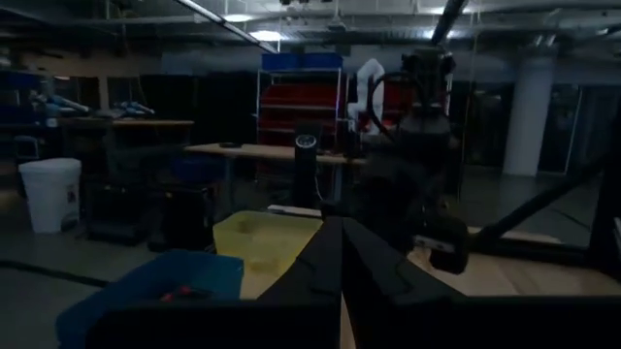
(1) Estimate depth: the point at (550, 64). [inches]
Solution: 173.0in
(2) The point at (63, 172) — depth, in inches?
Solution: 106.2in
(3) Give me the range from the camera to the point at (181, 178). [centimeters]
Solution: 339.8cm
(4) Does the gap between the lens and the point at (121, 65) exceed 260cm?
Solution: yes
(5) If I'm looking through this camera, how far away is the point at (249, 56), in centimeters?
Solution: 441.0cm
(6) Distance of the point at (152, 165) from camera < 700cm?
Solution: yes
